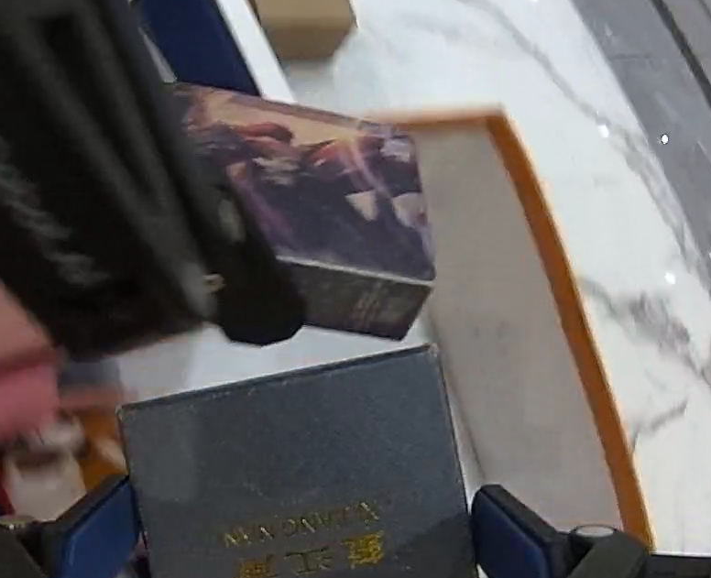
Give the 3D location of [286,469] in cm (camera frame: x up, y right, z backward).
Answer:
(-3.2, -1.2, -11.8)

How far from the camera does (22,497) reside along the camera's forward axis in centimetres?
19.7

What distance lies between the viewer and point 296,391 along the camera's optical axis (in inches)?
4.72

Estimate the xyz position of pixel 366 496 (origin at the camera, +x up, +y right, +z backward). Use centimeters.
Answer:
(-3.7, 0.2, -11.8)

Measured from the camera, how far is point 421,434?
0.396 feet

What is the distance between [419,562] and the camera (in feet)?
0.385

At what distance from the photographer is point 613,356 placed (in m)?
0.351

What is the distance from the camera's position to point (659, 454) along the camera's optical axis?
0.340m

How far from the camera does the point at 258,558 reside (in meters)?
0.115

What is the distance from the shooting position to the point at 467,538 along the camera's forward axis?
0.389 feet

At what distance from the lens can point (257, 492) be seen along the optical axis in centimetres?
11.7
